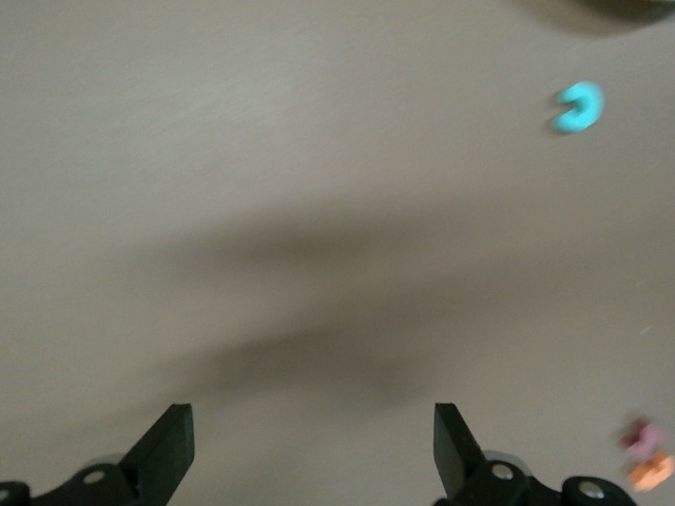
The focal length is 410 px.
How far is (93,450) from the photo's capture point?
0.23 meters

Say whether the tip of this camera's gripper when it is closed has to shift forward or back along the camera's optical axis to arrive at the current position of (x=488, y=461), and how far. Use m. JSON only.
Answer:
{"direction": "back", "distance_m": 0.052}

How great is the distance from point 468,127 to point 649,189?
0.13 meters

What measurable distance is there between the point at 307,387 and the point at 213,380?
54 mm

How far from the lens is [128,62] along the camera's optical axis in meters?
0.19

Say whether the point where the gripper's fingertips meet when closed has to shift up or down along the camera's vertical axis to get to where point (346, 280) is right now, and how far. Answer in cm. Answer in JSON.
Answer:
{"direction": "up", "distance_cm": 4.9}

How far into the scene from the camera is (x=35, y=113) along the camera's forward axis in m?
0.19

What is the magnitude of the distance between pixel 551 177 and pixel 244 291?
192 mm

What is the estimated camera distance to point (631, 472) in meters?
0.30

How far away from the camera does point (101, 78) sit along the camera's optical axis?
19.4cm

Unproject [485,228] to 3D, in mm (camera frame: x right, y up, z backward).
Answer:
(86, 17, -242)

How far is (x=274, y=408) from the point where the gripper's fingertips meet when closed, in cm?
8.5

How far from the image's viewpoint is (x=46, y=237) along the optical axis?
7.98 inches

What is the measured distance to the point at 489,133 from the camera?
232 mm

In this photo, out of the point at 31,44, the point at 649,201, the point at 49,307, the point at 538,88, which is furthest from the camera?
the point at 649,201

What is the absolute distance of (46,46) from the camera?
18.8cm

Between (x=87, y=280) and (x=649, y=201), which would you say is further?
(x=649, y=201)

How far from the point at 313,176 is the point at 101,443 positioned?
0.621ft

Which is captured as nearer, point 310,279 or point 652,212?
point 310,279

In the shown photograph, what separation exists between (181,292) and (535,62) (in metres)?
0.23

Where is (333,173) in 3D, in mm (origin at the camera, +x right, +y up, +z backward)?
(-4, 45, -221)

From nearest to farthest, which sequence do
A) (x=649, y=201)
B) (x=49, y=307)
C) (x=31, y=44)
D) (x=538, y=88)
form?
(x=31, y=44), (x=49, y=307), (x=538, y=88), (x=649, y=201)

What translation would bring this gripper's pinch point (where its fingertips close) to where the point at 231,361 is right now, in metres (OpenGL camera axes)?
(-0.051, 0.004, -0.066)

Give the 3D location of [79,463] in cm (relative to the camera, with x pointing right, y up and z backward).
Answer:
(-14.6, -11.5, -22.6)

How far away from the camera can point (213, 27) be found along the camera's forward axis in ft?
0.65

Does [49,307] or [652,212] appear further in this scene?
[652,212]

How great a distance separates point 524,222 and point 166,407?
235 mm
